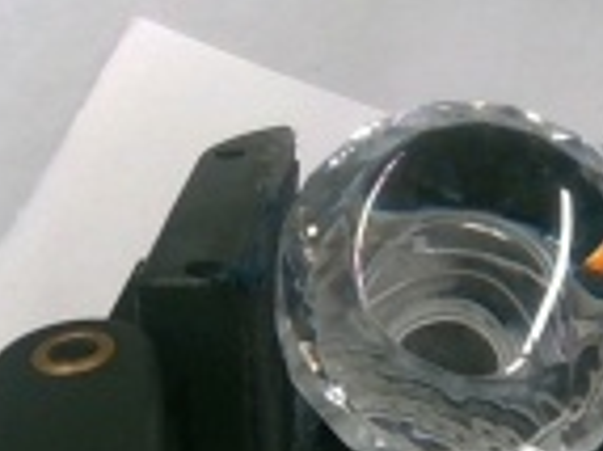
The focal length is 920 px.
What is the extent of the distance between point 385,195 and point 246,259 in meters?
0.025

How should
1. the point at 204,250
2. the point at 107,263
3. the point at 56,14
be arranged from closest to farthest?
the point at 204,250
the point at 107,263
the point at 56,14

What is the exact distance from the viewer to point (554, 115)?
0.560 feet

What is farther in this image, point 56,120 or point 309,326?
point 56,120

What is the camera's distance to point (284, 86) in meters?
0.175

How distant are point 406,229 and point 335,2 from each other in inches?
3.60

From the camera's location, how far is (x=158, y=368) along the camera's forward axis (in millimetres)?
80

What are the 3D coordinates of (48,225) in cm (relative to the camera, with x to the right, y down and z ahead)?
(-4.3, 0.0, 16.4)

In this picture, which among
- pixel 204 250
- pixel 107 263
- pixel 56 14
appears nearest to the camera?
pixel 204 250

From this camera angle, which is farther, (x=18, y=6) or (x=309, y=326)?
(x=18, y=6)

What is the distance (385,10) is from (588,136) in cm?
4.7

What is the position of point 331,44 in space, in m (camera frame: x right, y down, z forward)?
(0.006, -0.035, 0.179)

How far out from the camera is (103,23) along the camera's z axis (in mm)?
183

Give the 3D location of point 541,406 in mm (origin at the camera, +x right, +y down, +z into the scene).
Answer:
(25, 19, 92)

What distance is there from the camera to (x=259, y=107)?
17.3cm

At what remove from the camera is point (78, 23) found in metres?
0.183

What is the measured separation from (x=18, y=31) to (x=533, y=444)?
0.134 metres

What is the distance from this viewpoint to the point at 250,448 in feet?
0.277

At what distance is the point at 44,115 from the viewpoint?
17.4 cm

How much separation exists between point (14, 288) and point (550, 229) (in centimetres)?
9.6

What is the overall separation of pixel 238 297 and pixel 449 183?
34 mm

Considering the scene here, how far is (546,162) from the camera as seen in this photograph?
10.0cm
